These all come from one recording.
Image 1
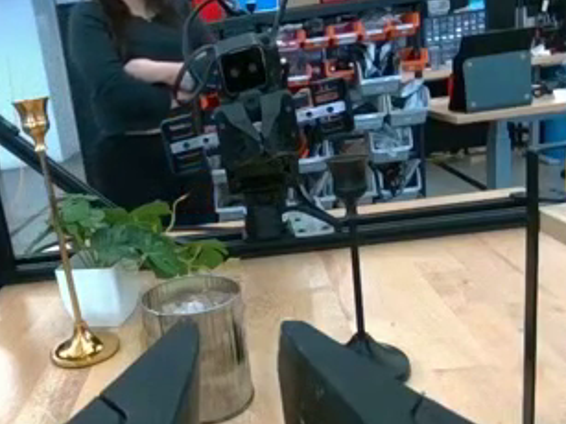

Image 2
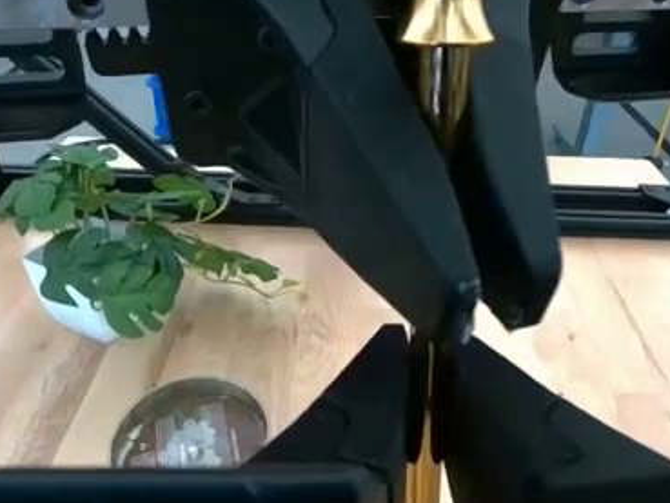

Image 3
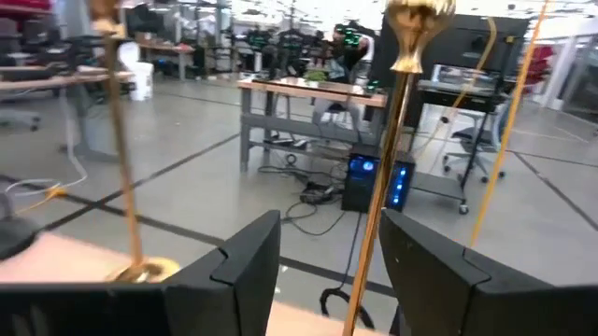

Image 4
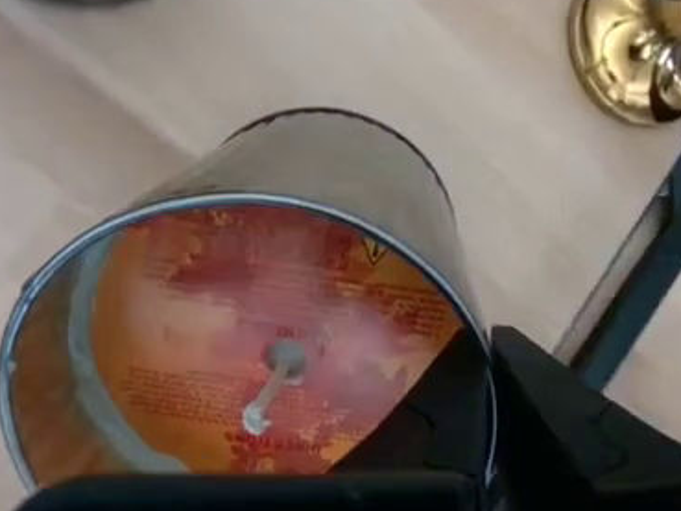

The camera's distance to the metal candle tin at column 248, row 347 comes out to 13.0 centimetres.
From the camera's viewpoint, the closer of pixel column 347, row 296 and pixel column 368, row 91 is pixel column 347, row 296.
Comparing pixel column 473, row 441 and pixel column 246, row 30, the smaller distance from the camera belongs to pixel column 473, row 441.
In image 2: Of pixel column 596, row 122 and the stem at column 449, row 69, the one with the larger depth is pixel column 596, row 122.
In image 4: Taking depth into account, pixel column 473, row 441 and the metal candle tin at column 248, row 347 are 7.5 centimetres apart.
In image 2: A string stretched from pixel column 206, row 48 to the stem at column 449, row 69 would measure 4.8 centimetres.
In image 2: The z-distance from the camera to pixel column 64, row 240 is 38.9 centimetres.
